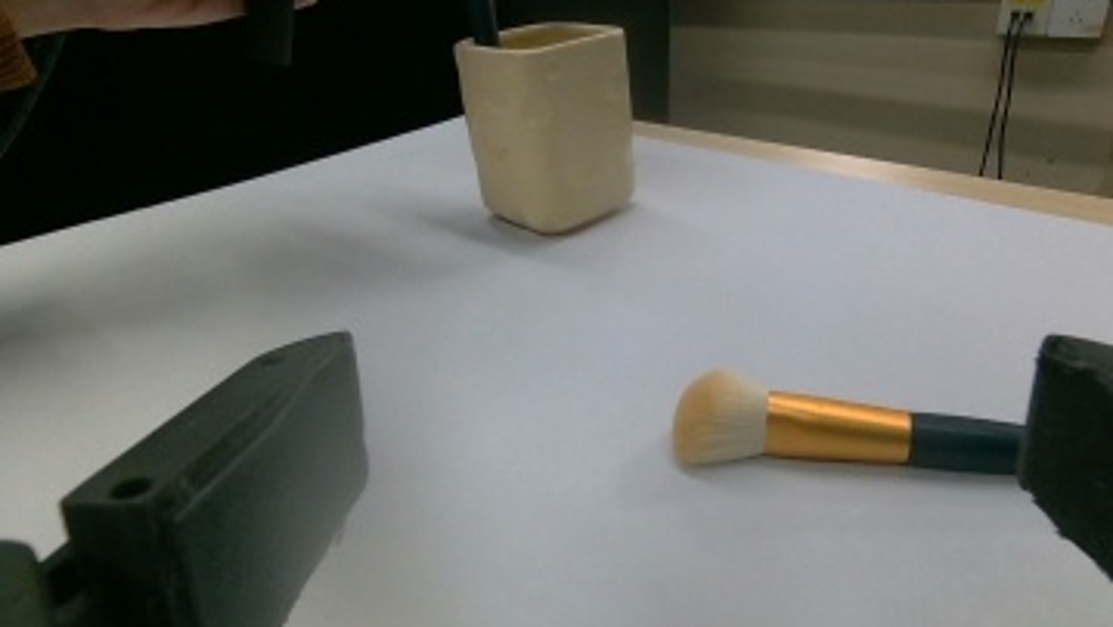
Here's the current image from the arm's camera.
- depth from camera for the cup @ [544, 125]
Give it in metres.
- approximately 0.368 metres
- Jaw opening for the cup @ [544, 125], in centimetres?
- approximately 9.6 centimetres
